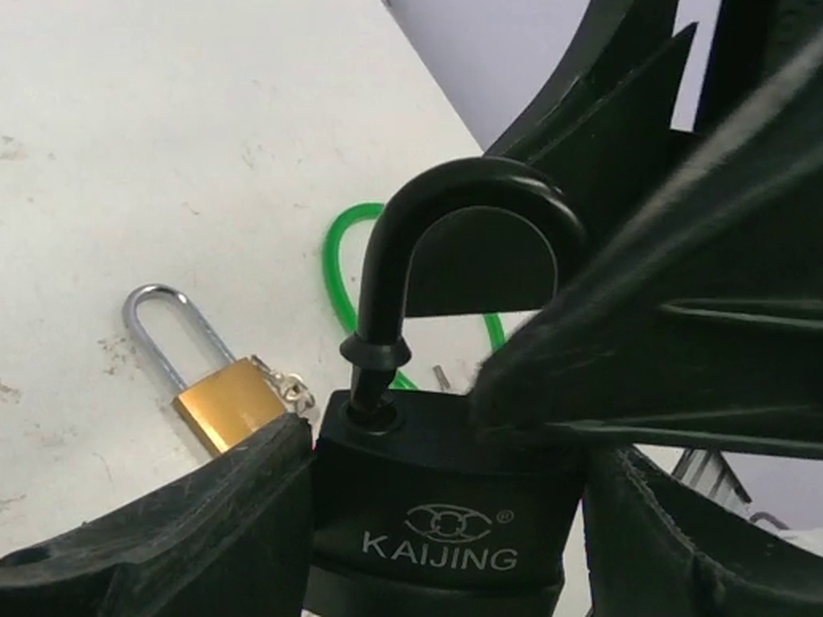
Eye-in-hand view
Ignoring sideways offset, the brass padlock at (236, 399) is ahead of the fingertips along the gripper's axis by 163 millimetres.
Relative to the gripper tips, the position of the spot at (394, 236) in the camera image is higher.
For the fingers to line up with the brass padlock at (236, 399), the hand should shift 140 millimetres left.
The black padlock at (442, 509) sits 26 millimetres from the gripper's fingertips.
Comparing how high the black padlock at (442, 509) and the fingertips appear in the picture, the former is lower.
